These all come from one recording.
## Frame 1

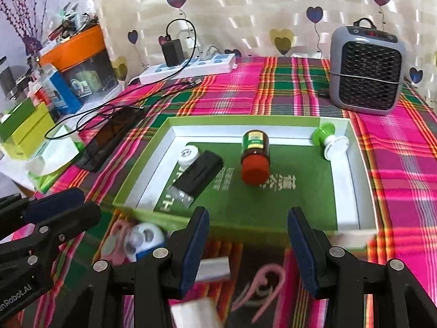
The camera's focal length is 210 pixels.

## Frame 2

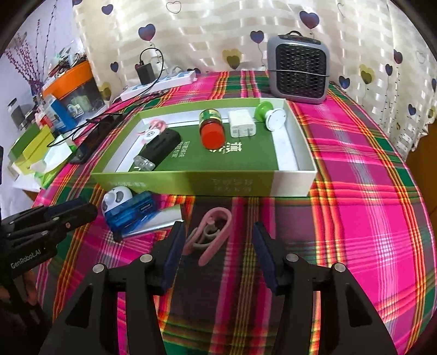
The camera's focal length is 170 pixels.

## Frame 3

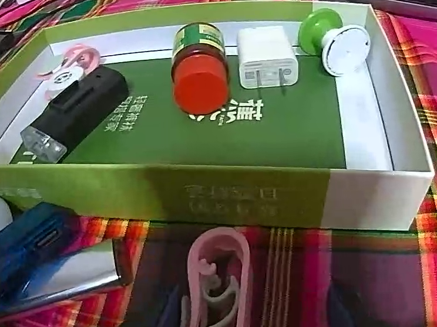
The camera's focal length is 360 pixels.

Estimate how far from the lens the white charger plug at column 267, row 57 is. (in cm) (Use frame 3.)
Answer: About 18.6 centimeters.
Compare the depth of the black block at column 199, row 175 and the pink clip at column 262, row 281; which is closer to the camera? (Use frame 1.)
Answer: The pink clip.
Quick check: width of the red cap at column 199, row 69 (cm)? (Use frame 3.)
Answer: About 2.7 centimeters.
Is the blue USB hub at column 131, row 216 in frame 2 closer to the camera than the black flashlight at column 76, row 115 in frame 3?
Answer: Yep.
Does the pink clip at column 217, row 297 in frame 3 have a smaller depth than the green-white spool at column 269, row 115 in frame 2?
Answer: Yep.
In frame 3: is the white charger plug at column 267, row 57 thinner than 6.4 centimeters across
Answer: Yep.
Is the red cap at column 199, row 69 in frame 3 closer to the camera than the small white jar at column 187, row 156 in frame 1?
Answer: Yep.
